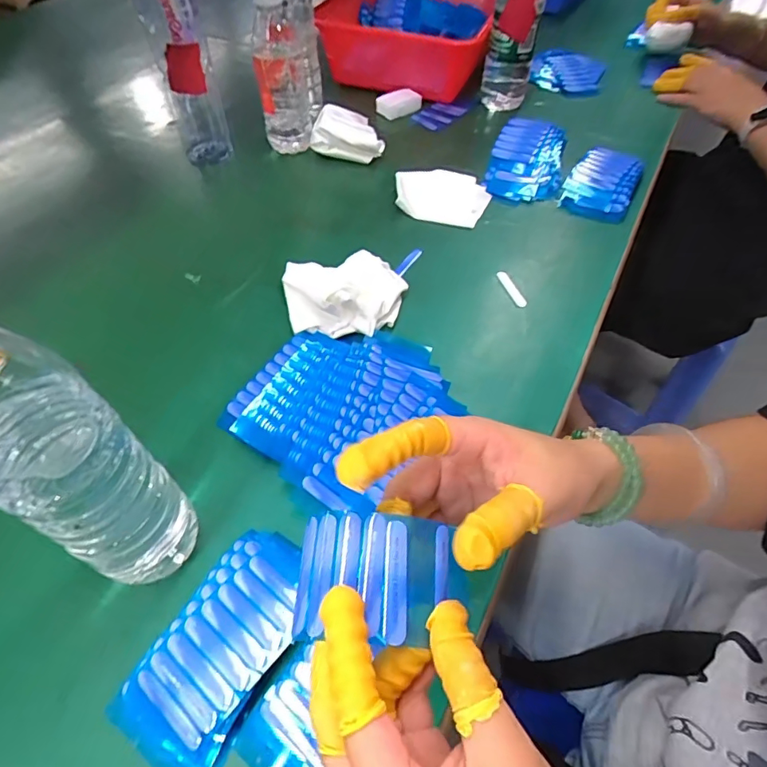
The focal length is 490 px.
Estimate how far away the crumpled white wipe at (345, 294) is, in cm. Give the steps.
Edge pixels: (282, 287), (408, 287)
Physical span ≈ 11.7 cm
Apparent span = 408 − 282 = 126 px
Depth = focal length × physical span / apparent span = 490 × 11.7 / 126 = 45.5 cm
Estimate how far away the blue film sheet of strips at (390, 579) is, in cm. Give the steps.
Edge pixels: (297, 579), (467, 579)
Physical span ≈ 7.7 cm
Apparent span = 467 − 297 = 170 px
Depth = focal length × physical span / apparent span = 490 × 7.7 / 170 = 22.2 cm
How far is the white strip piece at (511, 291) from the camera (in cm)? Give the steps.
Edge pixels: (498, 271), (524, 307)
Physical span ≈ 4.4 cm
Apparent span = √((524 − 498)² + (307 − 271)²) = 44 px
Depth = focal length × physical span / apparent span = 490 × 4.4 / 44 = 49.0 cm
